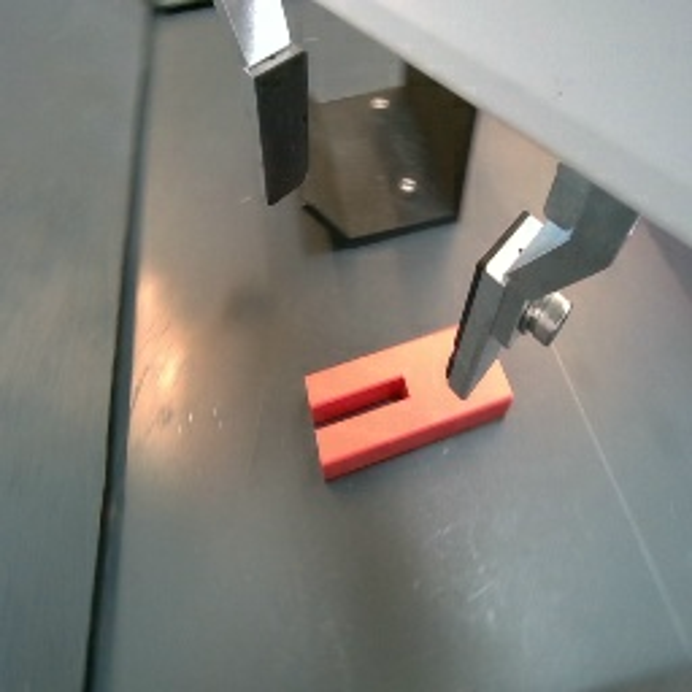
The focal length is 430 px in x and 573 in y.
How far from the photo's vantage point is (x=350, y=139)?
0.32 m

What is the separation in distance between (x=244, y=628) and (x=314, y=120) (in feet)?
0.86

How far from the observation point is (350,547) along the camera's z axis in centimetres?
20.1

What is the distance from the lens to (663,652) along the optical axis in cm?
17.6

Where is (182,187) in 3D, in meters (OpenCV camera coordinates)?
(-0.118, -0.091, 0.319)

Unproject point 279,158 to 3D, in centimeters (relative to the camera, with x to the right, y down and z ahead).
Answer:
(-2.2, -5.4, 16.1)

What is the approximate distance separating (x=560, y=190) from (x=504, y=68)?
3.4 centimetres

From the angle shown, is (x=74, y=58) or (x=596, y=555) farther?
(x=74, y=58)

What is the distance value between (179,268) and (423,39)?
0.790 ft

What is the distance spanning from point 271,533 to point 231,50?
1.146 feet

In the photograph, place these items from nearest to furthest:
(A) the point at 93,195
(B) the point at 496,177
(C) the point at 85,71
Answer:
1. (A) the point at 93,195
2. (B) the point at 496,177
3. (C) the point at 85,71

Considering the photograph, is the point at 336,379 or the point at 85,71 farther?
the point at 85,71

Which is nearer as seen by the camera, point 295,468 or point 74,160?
point 295,468

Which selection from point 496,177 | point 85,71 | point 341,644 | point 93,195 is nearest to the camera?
point 341,644

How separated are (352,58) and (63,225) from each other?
0.863 feet

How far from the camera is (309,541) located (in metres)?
0.20

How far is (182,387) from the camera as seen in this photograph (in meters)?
0.24

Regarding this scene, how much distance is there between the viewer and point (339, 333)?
254mm

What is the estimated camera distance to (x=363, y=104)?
0.34 metres

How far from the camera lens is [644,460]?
211 millimetres

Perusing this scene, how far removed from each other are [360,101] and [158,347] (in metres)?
0.21

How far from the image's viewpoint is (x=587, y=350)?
24.0 centimetres

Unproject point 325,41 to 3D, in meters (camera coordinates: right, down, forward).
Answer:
(-0.012, -0.218, 0.398)
